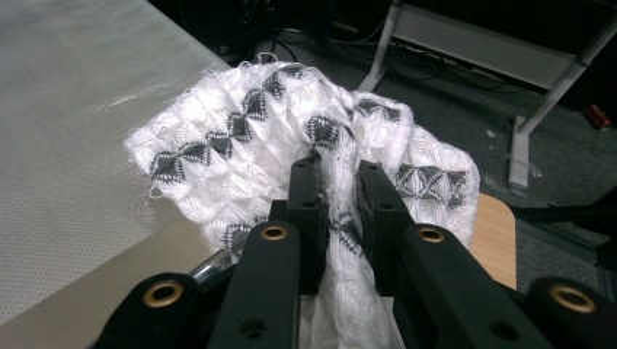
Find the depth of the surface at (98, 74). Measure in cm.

Approximately 15.9 cm.

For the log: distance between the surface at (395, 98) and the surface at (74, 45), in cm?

Around 149.9 cm, point to point.

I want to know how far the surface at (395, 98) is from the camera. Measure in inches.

The camera is 60.3 in from the surface at (395, 98).

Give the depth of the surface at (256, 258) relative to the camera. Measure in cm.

I'd say 6.5 cm.

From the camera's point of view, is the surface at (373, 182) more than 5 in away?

nope

